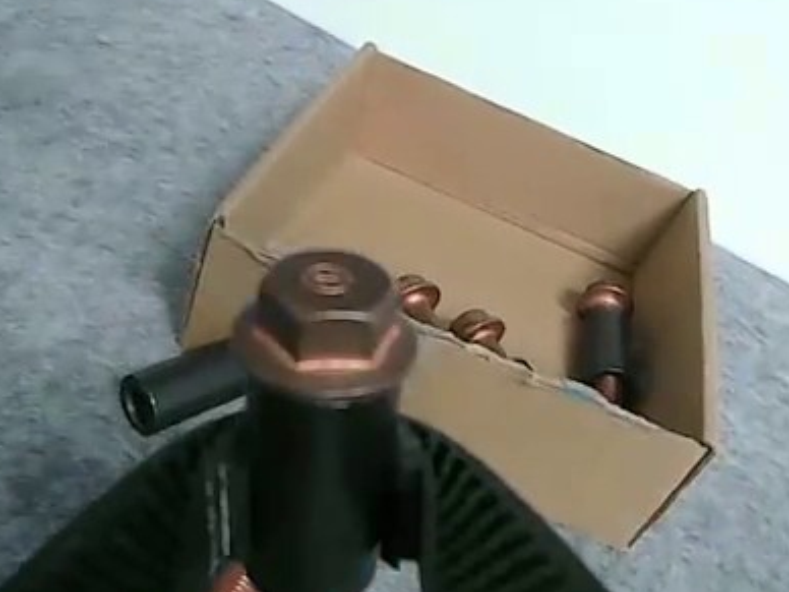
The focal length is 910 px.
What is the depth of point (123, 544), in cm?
9.3
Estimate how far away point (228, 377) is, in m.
0.263
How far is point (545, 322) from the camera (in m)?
0.350
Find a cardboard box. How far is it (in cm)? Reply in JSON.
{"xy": [399, 169], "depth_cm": 39.8}
